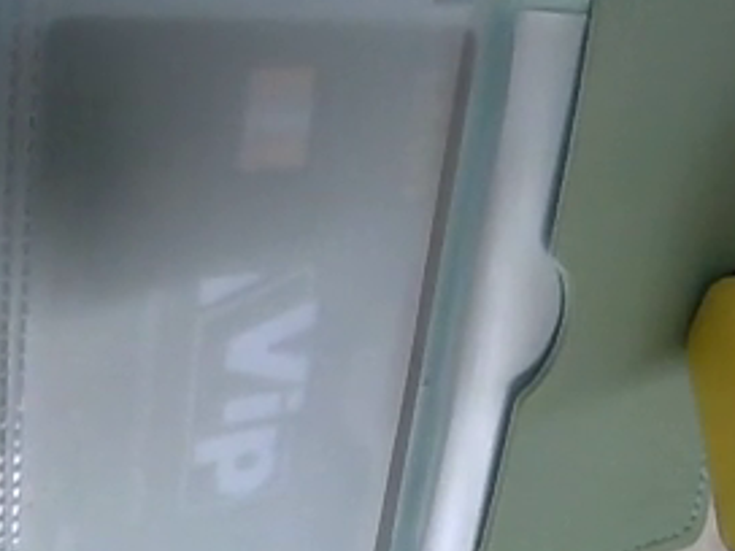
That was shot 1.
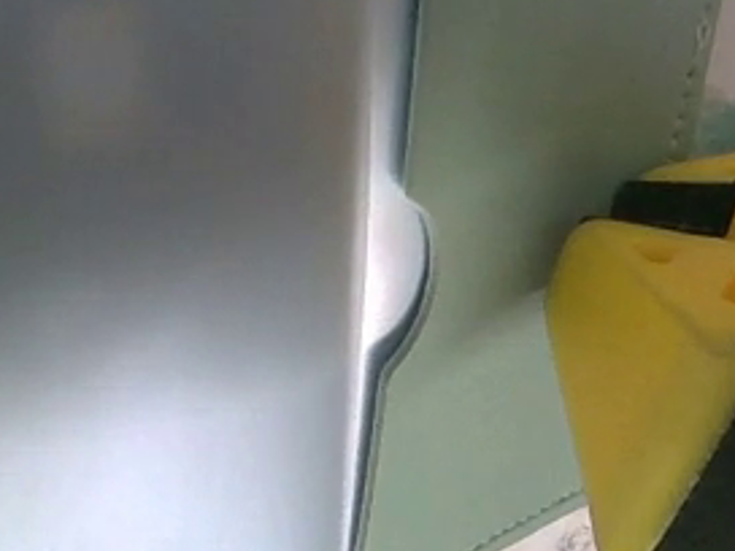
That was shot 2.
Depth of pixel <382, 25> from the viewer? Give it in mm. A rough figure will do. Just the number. 110
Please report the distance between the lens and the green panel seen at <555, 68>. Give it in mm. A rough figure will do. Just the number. 132
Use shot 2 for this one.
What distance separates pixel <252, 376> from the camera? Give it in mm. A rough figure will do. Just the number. 99
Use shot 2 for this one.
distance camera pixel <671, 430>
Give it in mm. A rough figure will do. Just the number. 114
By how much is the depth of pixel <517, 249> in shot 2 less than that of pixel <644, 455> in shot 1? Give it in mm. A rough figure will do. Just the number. 45
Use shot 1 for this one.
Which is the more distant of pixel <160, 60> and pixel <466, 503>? pixel <466, 503>
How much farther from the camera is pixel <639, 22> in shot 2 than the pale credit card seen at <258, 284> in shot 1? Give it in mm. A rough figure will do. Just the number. 21
